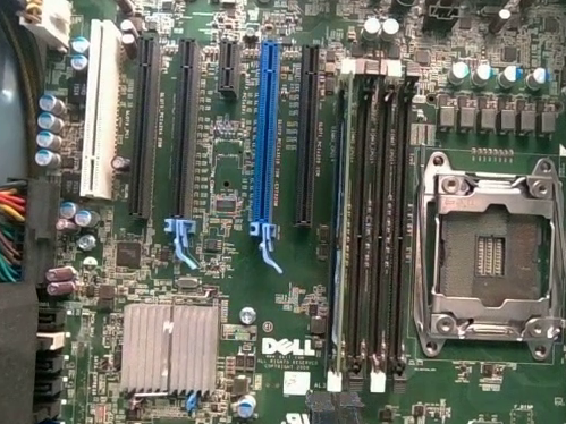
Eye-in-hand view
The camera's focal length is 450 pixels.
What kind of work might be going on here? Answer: It looks like someone may be assembling or servicing a computer, though no action is clearly visible.
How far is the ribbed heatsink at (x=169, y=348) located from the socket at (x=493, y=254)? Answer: roughly 16.8 centimetres
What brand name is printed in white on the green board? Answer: DELL
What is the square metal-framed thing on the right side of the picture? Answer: It is a CPU socket on the motherboard.
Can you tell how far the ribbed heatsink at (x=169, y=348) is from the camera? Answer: 21.8 centimetres, roughly.
